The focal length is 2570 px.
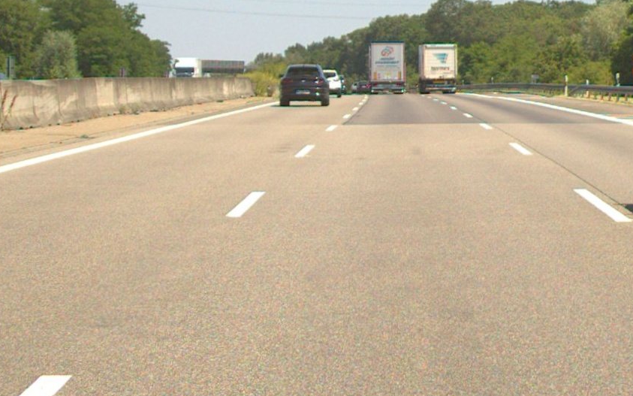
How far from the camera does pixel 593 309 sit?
618 inches

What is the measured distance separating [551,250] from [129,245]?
3405 millimetres

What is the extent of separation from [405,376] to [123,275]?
608 cm

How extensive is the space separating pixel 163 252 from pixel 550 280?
3594 millimetres

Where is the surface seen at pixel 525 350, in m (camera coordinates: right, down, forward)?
(1.10, 0.80, 13.53)

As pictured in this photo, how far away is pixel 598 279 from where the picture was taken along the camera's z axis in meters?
17.9

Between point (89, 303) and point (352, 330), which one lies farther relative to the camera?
point (89, 303)

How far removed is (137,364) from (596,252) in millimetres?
7845

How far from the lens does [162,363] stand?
12.9m

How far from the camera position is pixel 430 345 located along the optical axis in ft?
45.5

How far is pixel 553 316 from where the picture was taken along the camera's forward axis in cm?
1530

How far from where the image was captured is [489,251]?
20.1 metres

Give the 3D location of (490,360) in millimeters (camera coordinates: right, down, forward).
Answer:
(884, 818, 13057)

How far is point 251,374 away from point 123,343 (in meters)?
1.44

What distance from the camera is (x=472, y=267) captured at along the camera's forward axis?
18955 mm

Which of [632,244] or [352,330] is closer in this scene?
[352,330]

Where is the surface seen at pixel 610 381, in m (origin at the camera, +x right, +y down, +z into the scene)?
(1.39, 0.86, 12.17)

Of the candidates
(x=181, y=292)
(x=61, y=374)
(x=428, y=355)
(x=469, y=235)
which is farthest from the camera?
(x=469, y=235)

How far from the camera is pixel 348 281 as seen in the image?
17610mm

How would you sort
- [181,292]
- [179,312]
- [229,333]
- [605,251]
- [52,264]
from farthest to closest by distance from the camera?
[605,251]
[52,264]
[181,292]
[179,312]
[229,333]

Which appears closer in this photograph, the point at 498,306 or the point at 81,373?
the point at 81,373

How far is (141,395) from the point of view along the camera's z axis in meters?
11.8

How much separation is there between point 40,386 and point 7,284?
562cm
